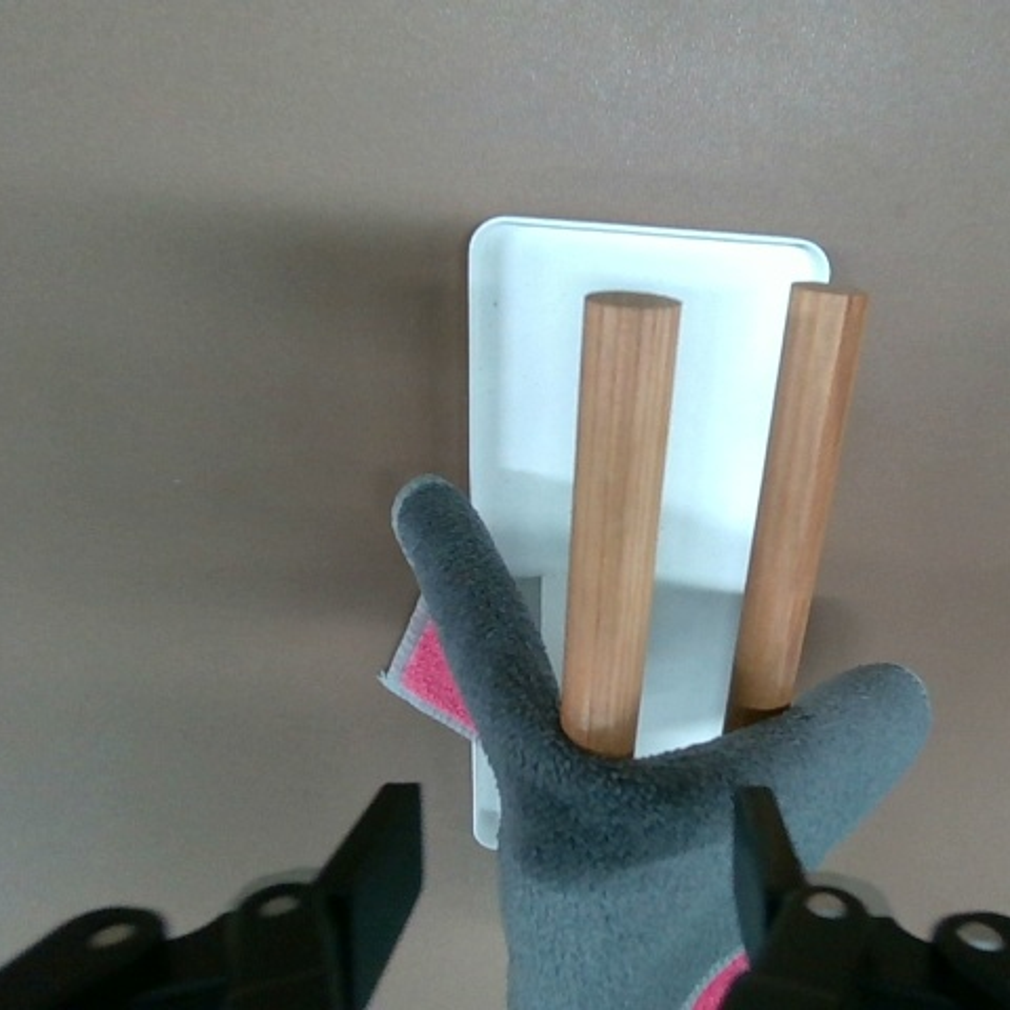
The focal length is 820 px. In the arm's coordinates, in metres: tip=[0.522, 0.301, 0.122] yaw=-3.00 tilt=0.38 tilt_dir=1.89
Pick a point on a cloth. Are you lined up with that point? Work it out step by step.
Cloth: at (665, 821)
Going straight down, the gripper lands at: (578, 822)
Gap right in the picture ≈ 0.016 m
Gap up in the picture ≈ 0.009 m
Picture right, in the arm's axes = (cos(yaw), sin(yaw)) = (cos(-3.00), sin(-3.00)) = (-0.990, -0.141)
Picture up, in the arm's axes = (-sin(yaw), cos(yaw)) = (0.141, -0.990)
Move = gap right * picture right + gap up * picture up = 0.016 * (-0.990, -0.141) + 0.009 * (0.141, -0.990) = (-0.015, -0.011) m
Target = tip + move = (0.522, 0.301) + (-0.015, -0.011) = (0.507, 0.290) m
Length of the move = sqrt((-0.015)^2 + (-0.011)^2) = 0.019 m
Lined up (within 0.02 m)? 0.019 < 0.02, so yes
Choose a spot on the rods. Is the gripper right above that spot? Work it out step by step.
Rods: at (623, 506)
Going straight down, the gripper lands at: (578, 822)
Gap right in the picture ≈ 0.010 m
Gap up in the picture ≈ 0.072 m
Picture right, in the arm's axes = (cos(yaw), sin(yaw)) = (cos(-3.00), sin(-3.00)) = (-0.990, -0.141)
Picture up, in the arm's axes = (-sin(yaw), cos(yaw)) = (0.141, -0.990)
Move = gap right * picture right + gap up * picture up = 0.010 * (-0.990, -0.141) + 0.072 * (0.141, -0.990) = (0.000, -0.073) m
Target = tip + move = (0.522, 0.301) + (0.000, -0.073) = (0.522, 0.228) m
Length of the move = sqrt(0.000^2 + (-0.073)^2) = 0.073 m
Lined up (within 0.02 m)? 0.073 >= 0.02, so no
